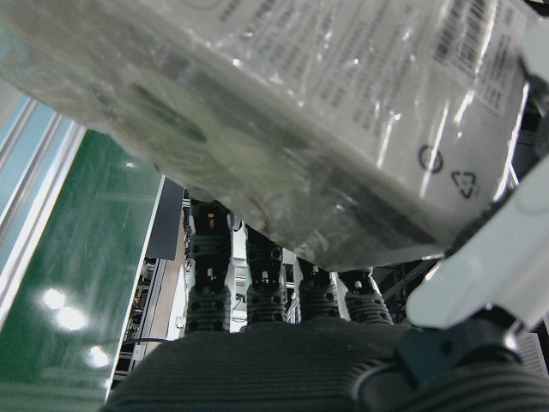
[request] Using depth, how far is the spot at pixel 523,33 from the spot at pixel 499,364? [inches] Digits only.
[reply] 3.8
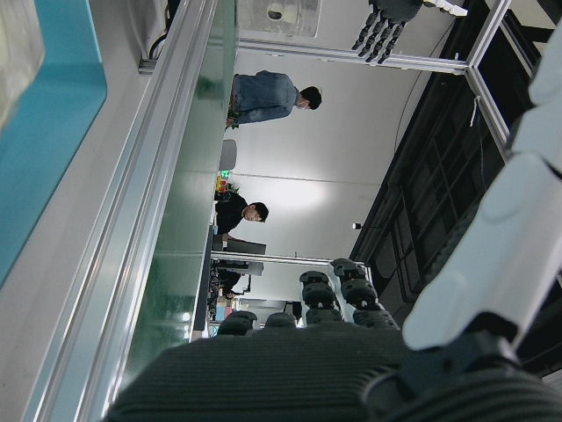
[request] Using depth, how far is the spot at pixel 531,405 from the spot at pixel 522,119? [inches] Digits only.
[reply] 2.6
